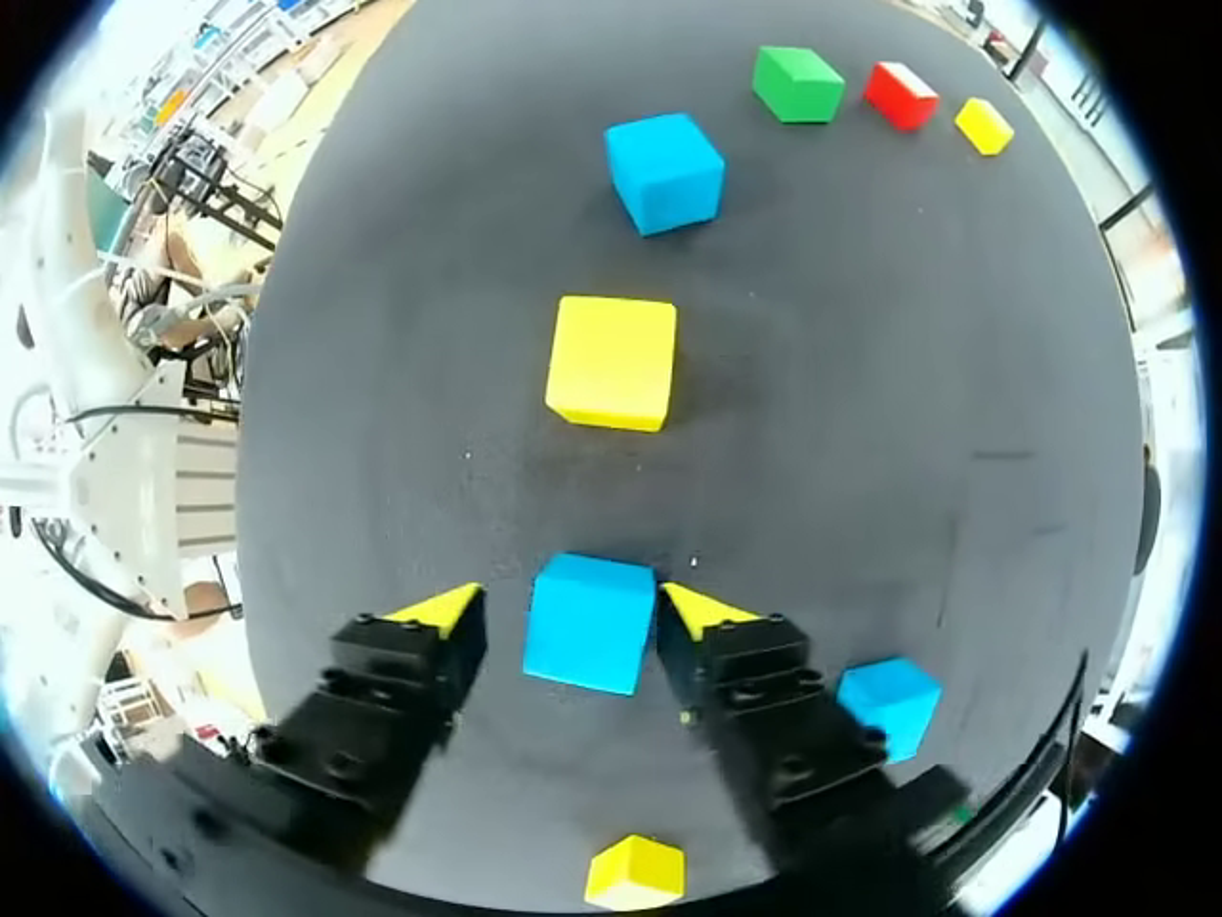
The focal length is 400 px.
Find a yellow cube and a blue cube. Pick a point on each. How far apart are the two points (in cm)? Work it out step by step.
Yellow cube: at (613, 348), depth ≈ 9.7 cm
Blue cube: at (592, 606), depth ≈ 9.4 cm
Offset across the image ≈ 6.4 cm
Depth offset = 9.7 - 9.4 = 0.3 cm
Total distance = √(offset across the image² + depth offset²) = √(6.4² + 0.3²) = 6.4 cm
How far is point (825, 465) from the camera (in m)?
0.115
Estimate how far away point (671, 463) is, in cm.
12.3
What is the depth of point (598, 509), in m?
0.126
